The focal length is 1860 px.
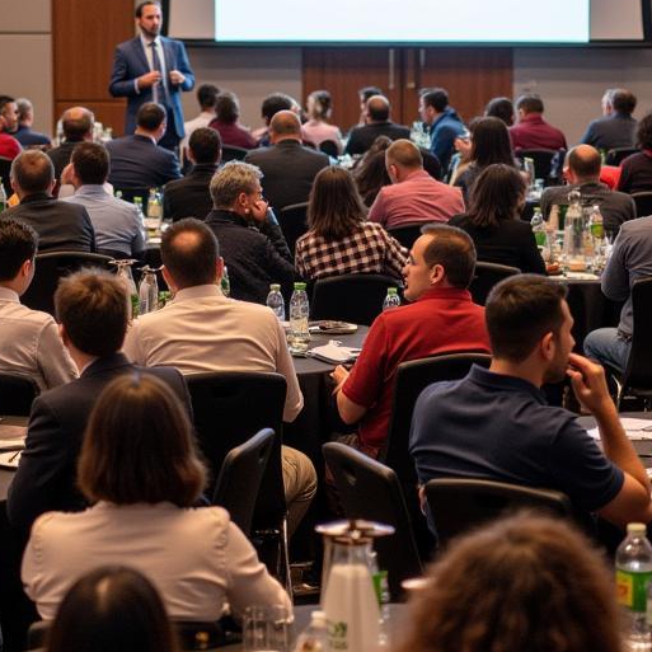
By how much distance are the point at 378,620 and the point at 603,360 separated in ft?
16.7

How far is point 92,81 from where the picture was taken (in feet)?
59.7

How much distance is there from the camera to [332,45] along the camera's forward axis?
17.4m

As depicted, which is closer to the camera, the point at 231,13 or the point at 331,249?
the point at 331,249

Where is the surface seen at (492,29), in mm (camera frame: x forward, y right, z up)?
(17161, 1526, 2718)

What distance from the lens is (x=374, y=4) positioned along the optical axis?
679 inches

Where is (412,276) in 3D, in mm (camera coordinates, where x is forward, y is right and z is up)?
(6084, 281, 162)

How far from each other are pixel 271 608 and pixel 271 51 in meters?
14.5

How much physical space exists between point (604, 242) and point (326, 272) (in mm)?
2089

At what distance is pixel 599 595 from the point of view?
231 cm

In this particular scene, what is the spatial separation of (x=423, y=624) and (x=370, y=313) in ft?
18.0

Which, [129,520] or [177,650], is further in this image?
[129,520]

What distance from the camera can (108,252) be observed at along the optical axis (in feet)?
30.7

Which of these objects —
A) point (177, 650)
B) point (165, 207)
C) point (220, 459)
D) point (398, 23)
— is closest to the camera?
point (177, 650)

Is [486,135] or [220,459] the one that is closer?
[220,459]

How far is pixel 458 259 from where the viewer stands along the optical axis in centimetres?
595

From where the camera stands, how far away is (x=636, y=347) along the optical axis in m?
7.67

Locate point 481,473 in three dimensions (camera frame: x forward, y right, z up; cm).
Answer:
(437, 36, -34)

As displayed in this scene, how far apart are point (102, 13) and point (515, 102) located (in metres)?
4.10

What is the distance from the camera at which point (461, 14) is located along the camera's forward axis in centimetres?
1718

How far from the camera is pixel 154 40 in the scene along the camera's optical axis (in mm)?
15407

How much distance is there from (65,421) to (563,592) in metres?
2.41

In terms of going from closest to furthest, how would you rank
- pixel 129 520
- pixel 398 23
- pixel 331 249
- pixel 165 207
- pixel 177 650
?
1. pixel 177 650
2. pixel 129 520
3. pixel 331 249
4. pixel 165 207
5. pixel 398 23
